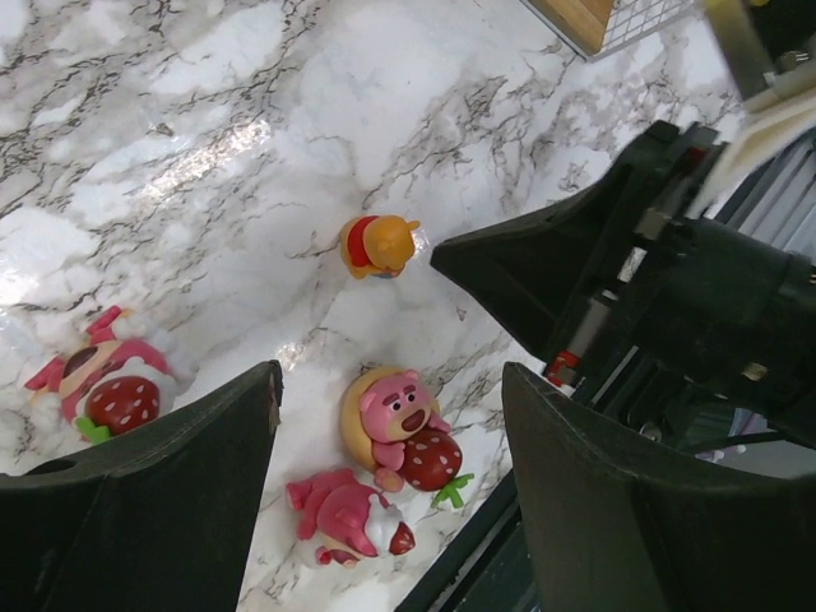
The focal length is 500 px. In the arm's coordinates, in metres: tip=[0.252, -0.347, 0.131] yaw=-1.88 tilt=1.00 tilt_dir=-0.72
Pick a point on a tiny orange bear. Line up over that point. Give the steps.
Tiny orange bear: at (378, 247)
Spot straight below the gripper: (277, 352)
Gap right in the image ≈ 0.034 m
Gap up in the image ≈ 0.050 m
Image right, in the arm's axes = (cos(yaw), sin(yaw)) = (cos(-1.88), sin(-1.88)) = (-0.304, -0.953)
Image up, in the arm's axes = (-sin(yaw), cos(yaw)) = (0.953, -0.304)
Move = gap right × image right + gap up × image up = 0.034 × (-0.304, -0.953) + 0.050 × (0.953, -0.304) = (0.037, -0.048) m
New position = tip + move = (0.252, -0.347) + (0.037, -0.048) = (0.289, -0.395) m
Length of the move = √(0.037² + (-0.048)²) = 0.061 m
Lined up already (within 0.02 m)? 0.061 ≥ 0.02, so no
